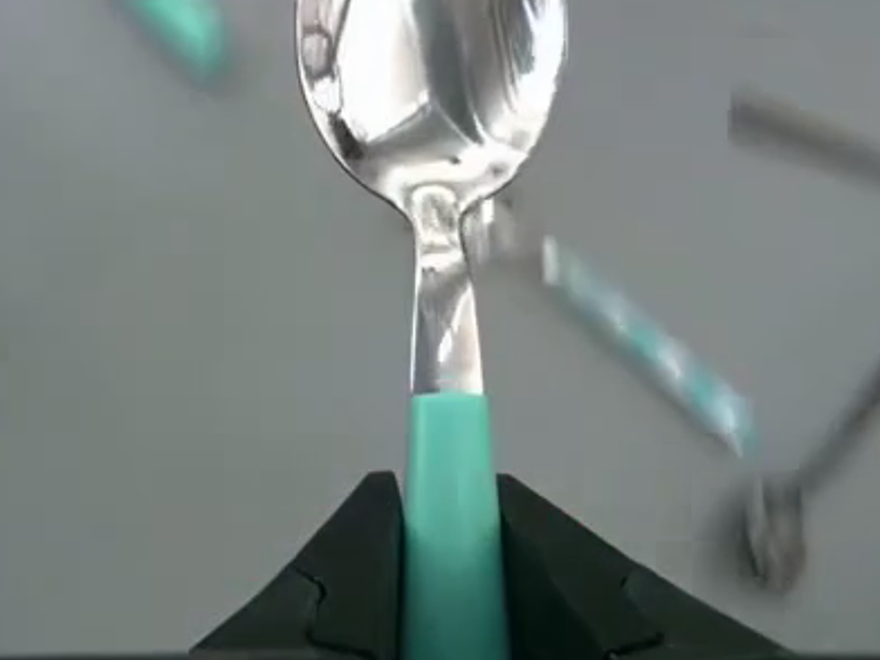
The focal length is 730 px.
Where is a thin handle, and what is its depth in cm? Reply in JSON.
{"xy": [661, 355], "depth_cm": 34.0}
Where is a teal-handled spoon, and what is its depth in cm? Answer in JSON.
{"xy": [429, 41], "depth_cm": 11.3}
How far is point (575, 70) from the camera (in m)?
0.344
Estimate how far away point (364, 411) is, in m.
0.311
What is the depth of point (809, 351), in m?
0.358
